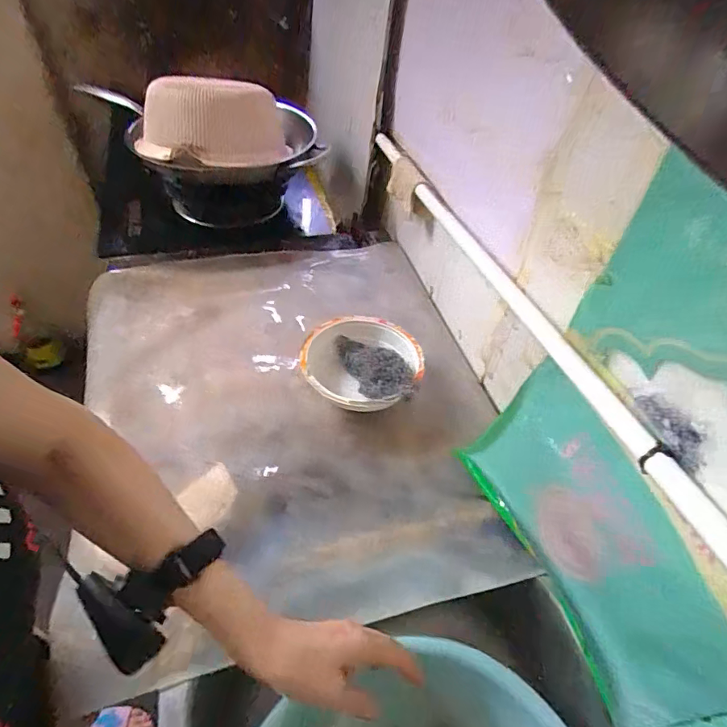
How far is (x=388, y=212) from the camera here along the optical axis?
829 millimetres

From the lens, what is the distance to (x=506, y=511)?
1.651ft

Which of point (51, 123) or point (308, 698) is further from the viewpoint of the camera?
point (51, 123)

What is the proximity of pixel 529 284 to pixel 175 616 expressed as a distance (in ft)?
1.568

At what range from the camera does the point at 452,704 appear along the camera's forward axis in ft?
1.524

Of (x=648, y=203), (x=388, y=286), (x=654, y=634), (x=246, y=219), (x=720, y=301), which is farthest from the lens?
(x=246, y=219)

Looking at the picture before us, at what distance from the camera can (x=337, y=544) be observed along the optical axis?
19.15 inches

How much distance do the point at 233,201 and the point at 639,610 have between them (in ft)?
2.944

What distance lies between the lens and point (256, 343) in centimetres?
70.2

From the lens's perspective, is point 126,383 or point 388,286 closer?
point 126,383

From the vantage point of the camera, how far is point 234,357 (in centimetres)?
66.9

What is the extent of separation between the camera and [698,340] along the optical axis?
31.8 cm

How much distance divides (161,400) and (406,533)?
35.8cm

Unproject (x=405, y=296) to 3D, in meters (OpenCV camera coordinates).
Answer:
(0.070, -0.113, 0.790)

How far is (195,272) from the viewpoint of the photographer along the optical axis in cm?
79.7

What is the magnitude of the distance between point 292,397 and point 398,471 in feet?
0.560

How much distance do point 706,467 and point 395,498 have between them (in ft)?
0.967

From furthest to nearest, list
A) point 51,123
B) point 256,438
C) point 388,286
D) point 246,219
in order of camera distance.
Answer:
point 51,123 > point 246,219 > point 388,286 > point 256,438

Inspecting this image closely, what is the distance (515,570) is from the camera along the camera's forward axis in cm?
47.5

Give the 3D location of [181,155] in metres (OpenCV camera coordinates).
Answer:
(-0.310, -0.356, 0.804)

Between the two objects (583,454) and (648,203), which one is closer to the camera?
(648,203)

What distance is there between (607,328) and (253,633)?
0.369m

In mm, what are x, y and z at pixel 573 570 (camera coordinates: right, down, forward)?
(203, 200, 455)
